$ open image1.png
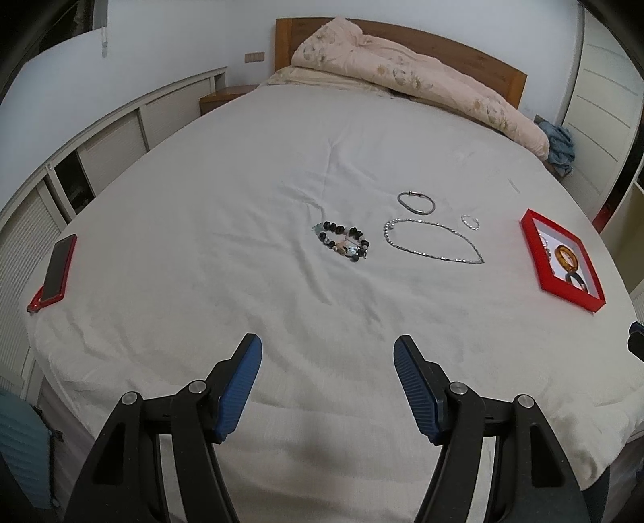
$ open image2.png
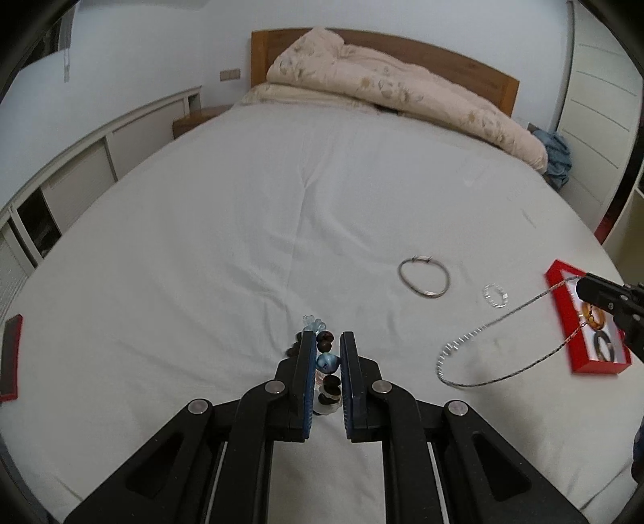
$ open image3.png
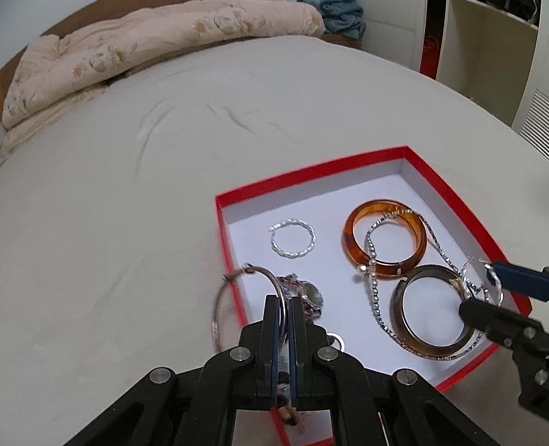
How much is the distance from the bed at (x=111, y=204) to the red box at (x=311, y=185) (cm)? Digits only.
26.5
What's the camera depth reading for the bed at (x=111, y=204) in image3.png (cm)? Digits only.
30.1
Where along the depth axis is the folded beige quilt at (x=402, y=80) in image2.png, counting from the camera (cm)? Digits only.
98.5
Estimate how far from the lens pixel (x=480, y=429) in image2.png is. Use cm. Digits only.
4.6
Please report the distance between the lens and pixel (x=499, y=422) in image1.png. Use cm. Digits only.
5.9
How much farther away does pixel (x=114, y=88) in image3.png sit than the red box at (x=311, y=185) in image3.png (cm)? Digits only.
54.6
